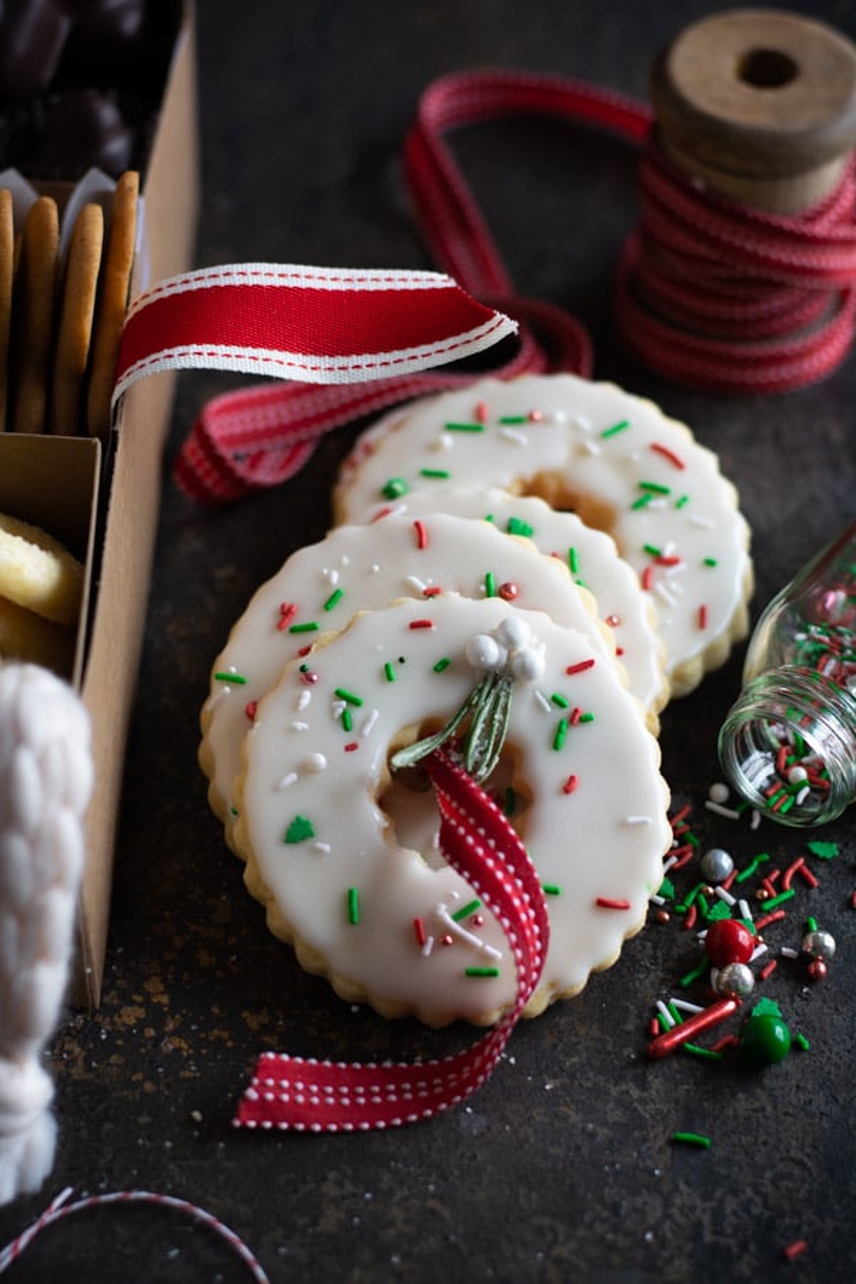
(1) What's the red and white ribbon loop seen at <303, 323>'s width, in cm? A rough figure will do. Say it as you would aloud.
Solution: two centimetres
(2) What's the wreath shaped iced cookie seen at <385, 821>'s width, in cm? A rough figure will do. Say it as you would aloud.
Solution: seven centimetres
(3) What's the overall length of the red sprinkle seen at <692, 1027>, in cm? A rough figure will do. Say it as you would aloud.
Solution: two centimetres
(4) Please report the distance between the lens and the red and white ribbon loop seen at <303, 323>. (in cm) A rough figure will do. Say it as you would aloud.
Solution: forty centimetres
